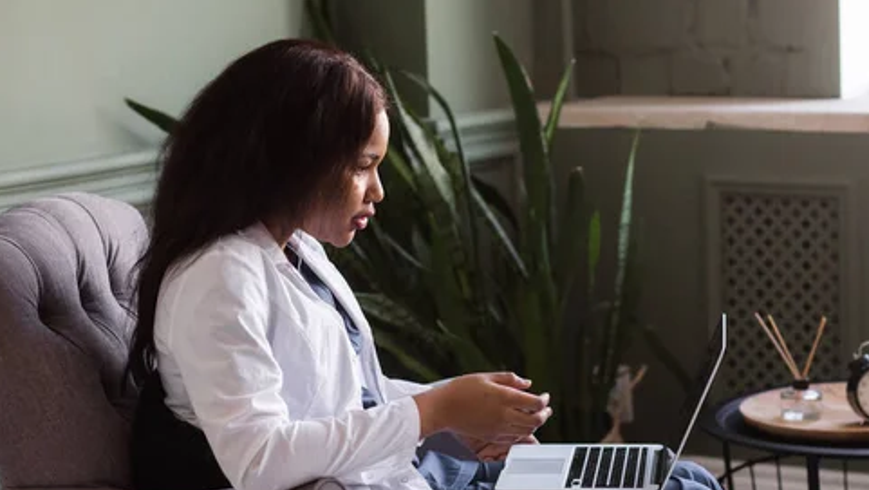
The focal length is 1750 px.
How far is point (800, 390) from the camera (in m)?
2.797
